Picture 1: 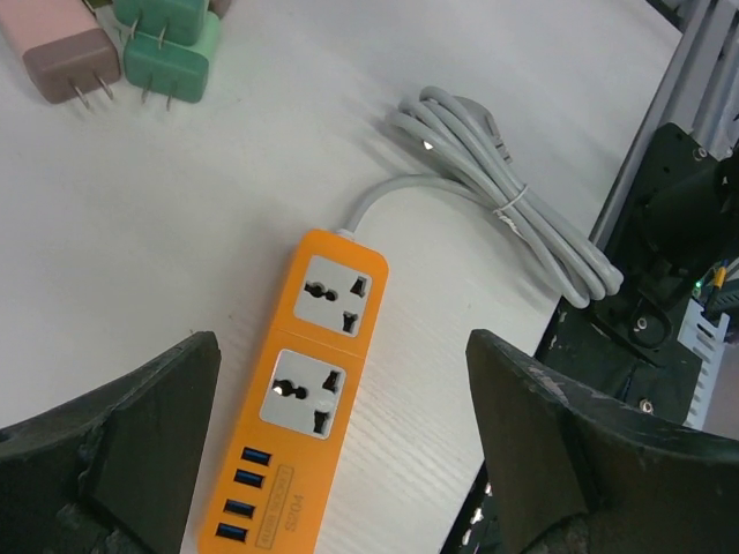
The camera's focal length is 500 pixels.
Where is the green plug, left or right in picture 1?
left

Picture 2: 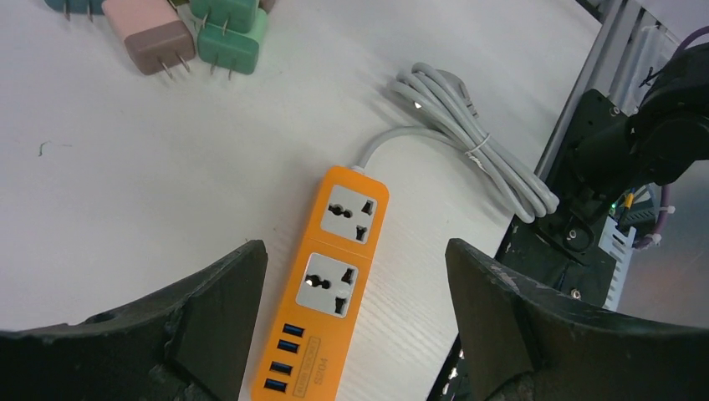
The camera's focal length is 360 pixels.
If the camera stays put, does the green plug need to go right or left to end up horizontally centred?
right

